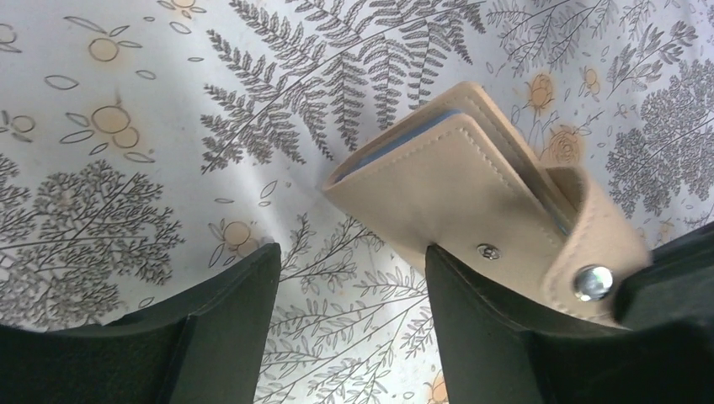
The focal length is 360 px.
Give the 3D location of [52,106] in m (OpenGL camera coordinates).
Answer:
(-0.103, 0.033, -0.120)

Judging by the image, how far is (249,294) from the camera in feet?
0.352

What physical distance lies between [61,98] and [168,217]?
0.171 feet

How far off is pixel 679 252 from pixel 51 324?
0.189 meters

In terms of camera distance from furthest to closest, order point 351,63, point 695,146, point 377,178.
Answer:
point 695,146
point 351,63
point 377,178

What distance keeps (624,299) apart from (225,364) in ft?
0.323

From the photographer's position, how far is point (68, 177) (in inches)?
4.83

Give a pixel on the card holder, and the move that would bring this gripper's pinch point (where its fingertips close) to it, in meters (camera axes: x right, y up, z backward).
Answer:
[459, 181], offset (0.034, 0.026, 0.035)

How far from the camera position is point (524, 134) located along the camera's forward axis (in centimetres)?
20.3

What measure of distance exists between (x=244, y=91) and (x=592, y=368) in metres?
0.140

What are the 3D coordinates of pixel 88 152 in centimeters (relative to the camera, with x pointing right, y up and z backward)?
(-9.4, 1.8, -12.4)

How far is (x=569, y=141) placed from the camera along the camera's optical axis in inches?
8.57

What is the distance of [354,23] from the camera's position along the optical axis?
6.31 inches

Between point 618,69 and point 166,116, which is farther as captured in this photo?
point 618,69

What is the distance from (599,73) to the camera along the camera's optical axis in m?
0.225

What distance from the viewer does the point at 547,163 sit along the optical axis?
0.691 feet

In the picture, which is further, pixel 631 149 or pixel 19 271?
pixel 631 149

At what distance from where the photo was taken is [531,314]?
78mm
